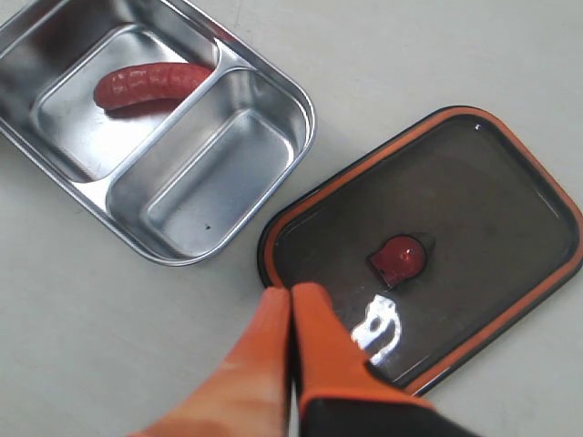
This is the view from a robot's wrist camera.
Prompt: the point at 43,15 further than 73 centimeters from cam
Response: no

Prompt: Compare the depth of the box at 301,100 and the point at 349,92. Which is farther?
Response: The point at 349,92, it's more distant.

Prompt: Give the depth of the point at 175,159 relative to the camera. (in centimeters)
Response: 34.5 centimeters or so.

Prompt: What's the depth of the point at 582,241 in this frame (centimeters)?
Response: About 33.7 centimeters from the camera.

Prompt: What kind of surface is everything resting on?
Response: A plain, light grey surface

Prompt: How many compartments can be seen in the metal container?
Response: Two compartments

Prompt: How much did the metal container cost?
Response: I can't tell its price from a photo.

